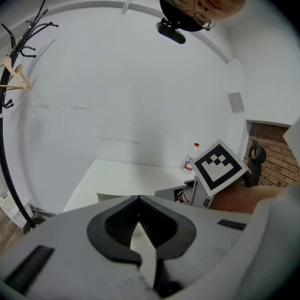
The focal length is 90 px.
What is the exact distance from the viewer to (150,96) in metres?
0.52

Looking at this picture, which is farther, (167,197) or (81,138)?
(81,138)

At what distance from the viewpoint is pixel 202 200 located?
0.11 metres

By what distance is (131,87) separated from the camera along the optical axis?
0.47 metres

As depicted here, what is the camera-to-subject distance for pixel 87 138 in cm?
45.2

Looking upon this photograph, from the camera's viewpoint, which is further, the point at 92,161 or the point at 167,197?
the point at 92,161

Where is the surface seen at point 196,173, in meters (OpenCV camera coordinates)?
(0.075, 0.038, 0.135)

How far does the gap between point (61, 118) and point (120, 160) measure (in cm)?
46.7

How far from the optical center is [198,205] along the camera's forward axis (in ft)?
0.38

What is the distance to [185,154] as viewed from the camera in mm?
702

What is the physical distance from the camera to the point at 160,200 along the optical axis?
0.10m

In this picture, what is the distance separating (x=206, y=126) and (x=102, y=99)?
825 mm

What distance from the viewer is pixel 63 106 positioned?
353mm

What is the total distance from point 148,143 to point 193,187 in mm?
460

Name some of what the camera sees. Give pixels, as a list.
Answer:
- coat rack (5, 89)

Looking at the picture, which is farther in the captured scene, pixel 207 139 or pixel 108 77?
pixel 207 139

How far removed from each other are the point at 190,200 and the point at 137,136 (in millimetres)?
478

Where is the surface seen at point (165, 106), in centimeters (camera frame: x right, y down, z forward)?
(10.9, -29.2, 56.2)
